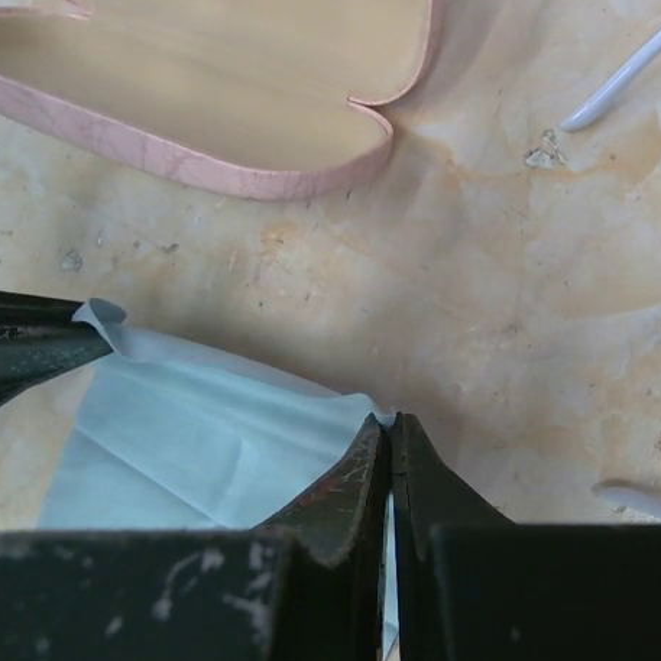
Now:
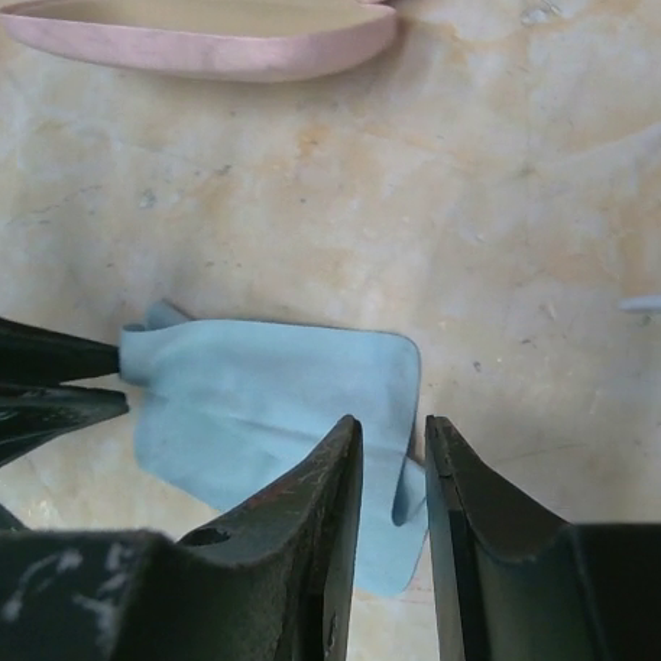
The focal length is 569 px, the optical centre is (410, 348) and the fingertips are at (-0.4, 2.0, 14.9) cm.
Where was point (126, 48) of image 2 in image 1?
[67, 125]
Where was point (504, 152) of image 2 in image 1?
[492, 301]
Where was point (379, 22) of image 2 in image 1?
[376, 153]
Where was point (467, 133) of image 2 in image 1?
[455, 271]
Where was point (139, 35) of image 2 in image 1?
[87, 119]
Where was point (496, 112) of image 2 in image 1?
[488, 254]
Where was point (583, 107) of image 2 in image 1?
[581, 272]
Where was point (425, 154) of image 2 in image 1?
[407, 283]
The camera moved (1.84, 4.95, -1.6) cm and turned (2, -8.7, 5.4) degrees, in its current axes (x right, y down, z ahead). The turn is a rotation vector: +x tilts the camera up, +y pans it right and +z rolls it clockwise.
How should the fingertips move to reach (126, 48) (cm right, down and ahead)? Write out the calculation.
In image 1: (67, 125)
Lens distortion: small
Without the rotation = (67, 125) rotated by (-2, 8.7, -5.4) degrees = (162, 190)
Parallax in y = 190 − 48 = 142 px
Pixels from centre = 190 − 348 = -158 px
Depth = (focal length × move down − pixels from centre × move ahead) ÷ parallax = (569 × 4.95 − (-158) × (-1.6)) ÷ 142 = (2816.55 − 252.8) ÷ 142 = 2563.75 ÷ 142 = 18.1 cm
Right of the camera ≈ -9.2 cm
Down from the camera ≈ -9.7 cm
Offset = (right, down, depth) − fingertips = (-9.2, -9.7, 18.1) − (-0.4, 2.0, 14.9) = (-8.8, -11.7, 3.2) cm
Would closing now pinch that exact spot? no
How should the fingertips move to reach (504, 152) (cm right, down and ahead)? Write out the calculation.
In image 1: (492, 301)
Lens distortion: small
Without the rotation = (492, 301) rotated by (-2, 8.7, -5.4) degrees = (578, 308)
Parallax in y = 308 − 152 = 156 px
Pixels from centre = 308 − 348 = -40 px
Depth = (focal length × move down − pixels from centre × move ahead) ÷ parallax = (569 × 4.95 − (-40) × (-1.6)) ÷ 156 = (2816.55 − 64) ÷ 156 = 2752.55 ÷ 156 = 17.6 cm
Right of the camera = (x − centre x) × depth ÷ focal length = (504 − 410) × 17.6 ÷ 569 = 2.9 cm
Down from the camera = (y − centre y) × depth ÷ focal length = (152 − 348) × 17.6 ÷ 569 = -6.1 cm
Offset = (right, down, depth) − fingertips = (2.9, -6.1, 17.6) − (-0.4, 2.0, 14.9) = (3.3, -8.1, 2.7) cm
Would closing now pinch that exact spot? no
